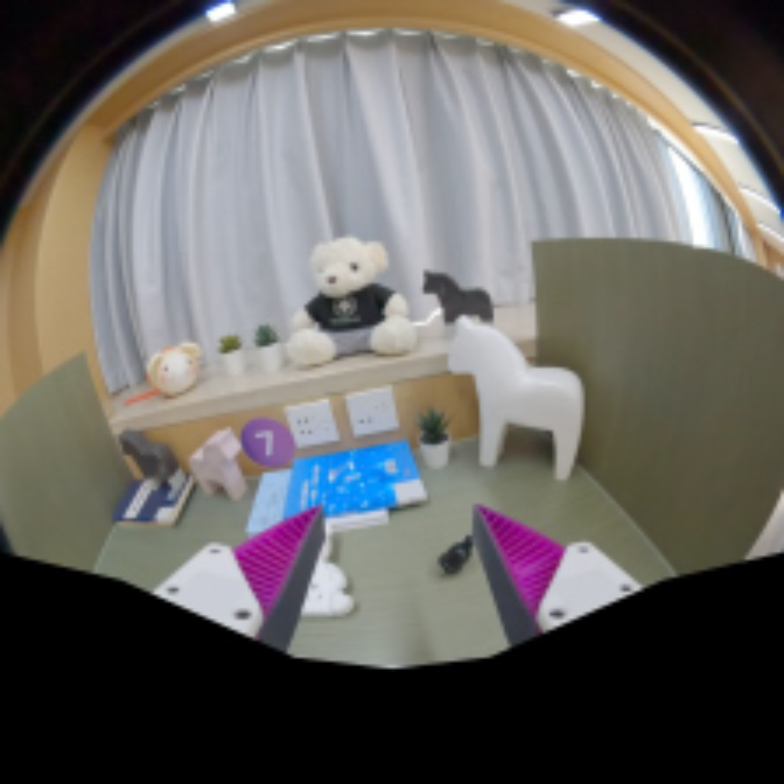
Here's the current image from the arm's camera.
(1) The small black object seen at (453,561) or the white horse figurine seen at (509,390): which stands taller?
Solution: The white horse figurine is taller.
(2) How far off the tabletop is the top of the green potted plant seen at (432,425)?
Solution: It reaches 10.0cm.
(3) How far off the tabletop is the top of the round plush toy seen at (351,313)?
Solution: It reaches 41.6cm.
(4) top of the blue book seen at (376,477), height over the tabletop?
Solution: Its top is 3.2cm up.
